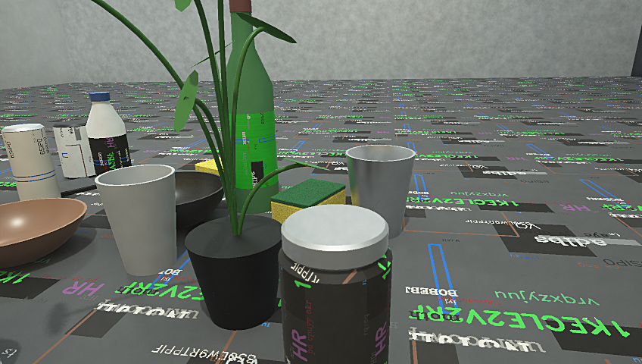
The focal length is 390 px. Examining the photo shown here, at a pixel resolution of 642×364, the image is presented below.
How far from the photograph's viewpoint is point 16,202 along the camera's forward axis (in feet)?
1.738

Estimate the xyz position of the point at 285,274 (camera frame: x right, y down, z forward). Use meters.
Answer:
(-0.020, 0.053, 0.220)

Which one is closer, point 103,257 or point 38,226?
point 103,257

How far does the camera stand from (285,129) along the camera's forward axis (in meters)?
1.265

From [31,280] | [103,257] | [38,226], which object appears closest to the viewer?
[31,280]

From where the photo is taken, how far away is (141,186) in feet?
1.267

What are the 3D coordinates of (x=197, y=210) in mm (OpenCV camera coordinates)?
(-161, 37, 504)

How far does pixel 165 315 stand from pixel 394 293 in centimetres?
21.9

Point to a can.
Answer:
(31,161)

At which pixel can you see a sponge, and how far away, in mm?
(306, 197), 537 mm

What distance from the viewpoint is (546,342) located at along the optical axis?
31.5 centimetres

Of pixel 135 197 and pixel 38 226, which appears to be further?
pixel 38 226

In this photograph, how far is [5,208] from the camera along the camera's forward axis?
1.713 feet

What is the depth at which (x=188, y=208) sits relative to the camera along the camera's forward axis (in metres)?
0.493

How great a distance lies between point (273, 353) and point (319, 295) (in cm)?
13.3

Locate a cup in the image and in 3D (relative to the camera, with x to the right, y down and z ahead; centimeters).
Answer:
[381,181], at (7.2, 0.0, 46.0)

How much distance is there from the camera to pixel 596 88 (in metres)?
2.385

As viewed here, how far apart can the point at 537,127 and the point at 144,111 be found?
158.4 cm

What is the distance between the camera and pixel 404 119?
1405 mm

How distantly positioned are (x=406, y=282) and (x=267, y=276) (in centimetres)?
15.6
